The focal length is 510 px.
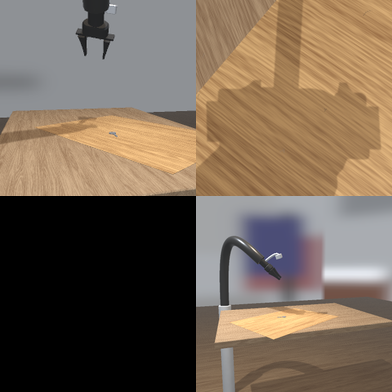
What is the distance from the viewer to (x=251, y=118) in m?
0.394

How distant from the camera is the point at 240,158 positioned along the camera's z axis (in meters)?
0.385

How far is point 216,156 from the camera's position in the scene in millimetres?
391

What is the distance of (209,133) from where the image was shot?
15.73 inches
